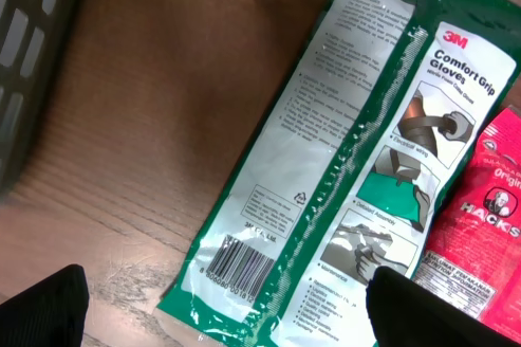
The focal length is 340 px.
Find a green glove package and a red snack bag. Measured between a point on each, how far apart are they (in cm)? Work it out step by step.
Green glove package: pixel (419, 50), depth ≈ 22.5 cm
Red snack bag: pixel (489, 269), depth ≈ 20.9 cm
Difference across the image ≈ 14.4 cm
Depth difference = 22.5 − 20.9 = 1.6 cm
Total distance = √(difference across the image² + depth difference²) = √(14.4² + 1.6²) = 14.5 cm
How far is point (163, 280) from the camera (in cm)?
23.5
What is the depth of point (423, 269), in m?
0.22
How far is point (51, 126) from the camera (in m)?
0.23
